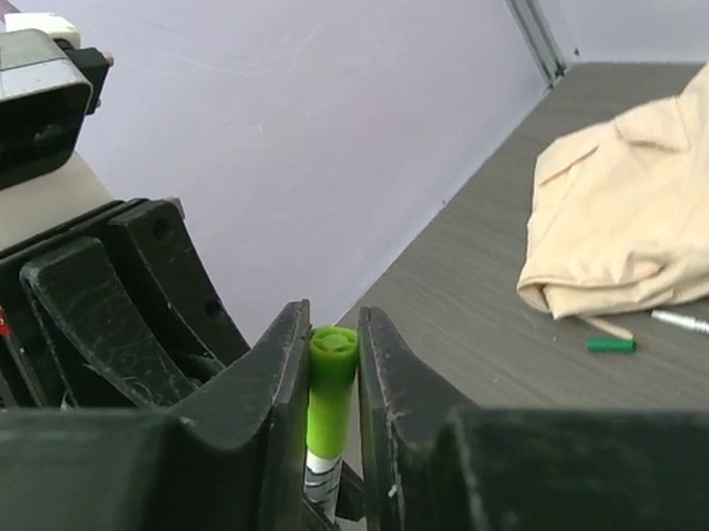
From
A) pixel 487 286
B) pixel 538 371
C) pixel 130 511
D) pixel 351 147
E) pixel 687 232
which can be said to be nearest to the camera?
pixel 130 511

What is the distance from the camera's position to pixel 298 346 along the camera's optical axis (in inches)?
4.46

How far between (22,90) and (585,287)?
0.518 meters

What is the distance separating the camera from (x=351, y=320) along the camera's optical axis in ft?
2.670

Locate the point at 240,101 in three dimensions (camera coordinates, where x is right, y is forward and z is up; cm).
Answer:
(-14.4, 72.6, 20.8)

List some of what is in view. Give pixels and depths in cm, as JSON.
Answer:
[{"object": "green cap", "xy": [332, 397], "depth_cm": 14.5}]

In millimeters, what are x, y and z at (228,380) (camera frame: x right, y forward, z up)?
(-20, 93, -18)

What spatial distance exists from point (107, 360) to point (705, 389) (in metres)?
0.480

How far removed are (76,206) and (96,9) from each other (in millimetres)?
534

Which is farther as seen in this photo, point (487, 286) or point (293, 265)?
point (293, 265)

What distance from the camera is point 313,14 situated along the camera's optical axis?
737 millimetres

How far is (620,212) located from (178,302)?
521mm

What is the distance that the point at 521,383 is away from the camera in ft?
1.912

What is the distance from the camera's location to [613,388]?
0.525 metres

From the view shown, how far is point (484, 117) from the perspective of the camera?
91.8 centimetres

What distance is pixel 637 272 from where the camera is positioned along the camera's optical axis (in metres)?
0.541

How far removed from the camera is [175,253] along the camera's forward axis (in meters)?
0.194

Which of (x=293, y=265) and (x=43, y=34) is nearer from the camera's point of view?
(x=43, y=34)
